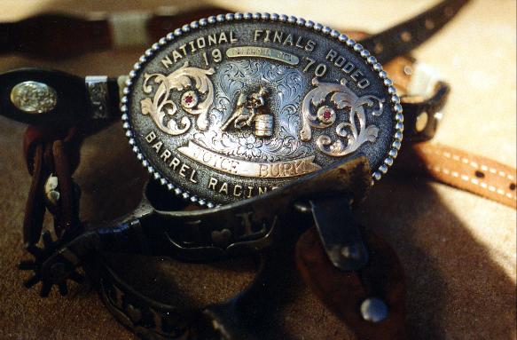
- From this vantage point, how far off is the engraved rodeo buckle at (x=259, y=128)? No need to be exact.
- 27 cm
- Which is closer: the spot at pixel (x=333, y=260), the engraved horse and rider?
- The spot at pixel (x=333, y=260)
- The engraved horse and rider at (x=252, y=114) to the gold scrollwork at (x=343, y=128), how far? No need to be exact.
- 3 cm
